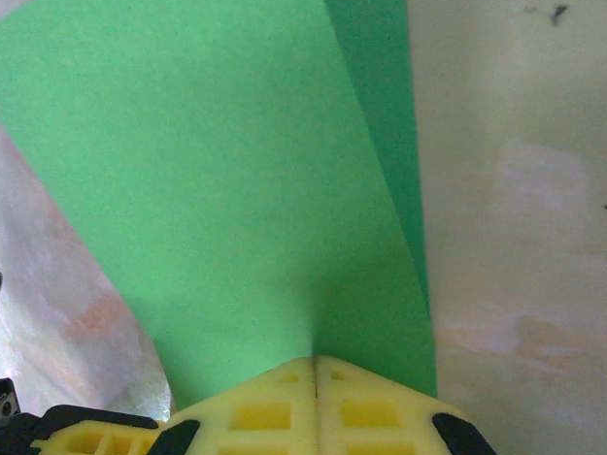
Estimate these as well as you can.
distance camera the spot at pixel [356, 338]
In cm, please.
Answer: Roughly 8.3 centimetres
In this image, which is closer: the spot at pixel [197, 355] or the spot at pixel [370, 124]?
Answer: The spot at pixel [370, 124]
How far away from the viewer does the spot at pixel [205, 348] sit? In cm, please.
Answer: Roughly 11.9 centimetres
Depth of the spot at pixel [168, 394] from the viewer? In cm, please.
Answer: Roughly 14.4 centimetres
